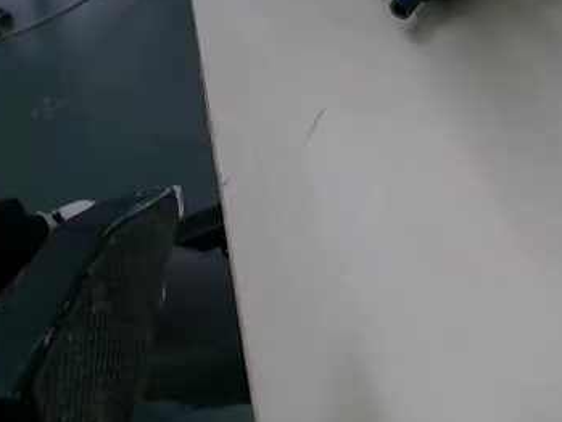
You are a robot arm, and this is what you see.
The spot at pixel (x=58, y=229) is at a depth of 8.1 cm.
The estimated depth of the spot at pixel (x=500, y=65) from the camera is 25.3 cm.
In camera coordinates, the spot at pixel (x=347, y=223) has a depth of 23.8 cm.
